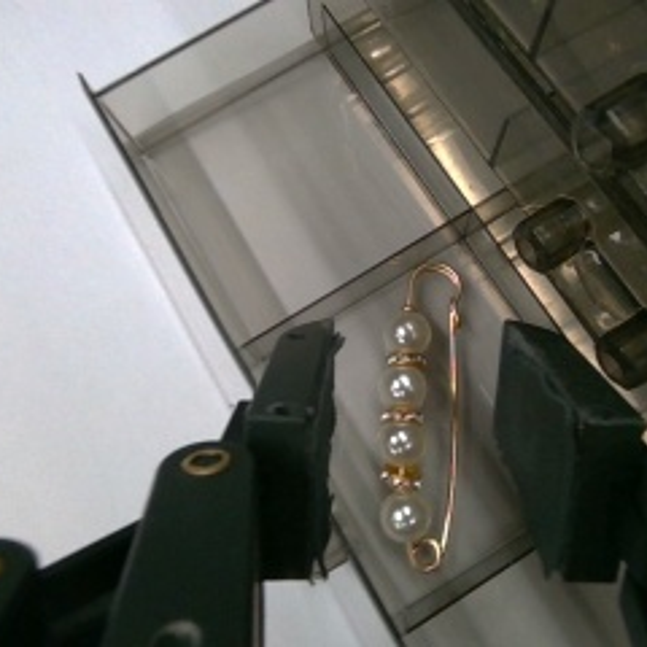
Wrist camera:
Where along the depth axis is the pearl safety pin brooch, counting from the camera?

13.7 cm.

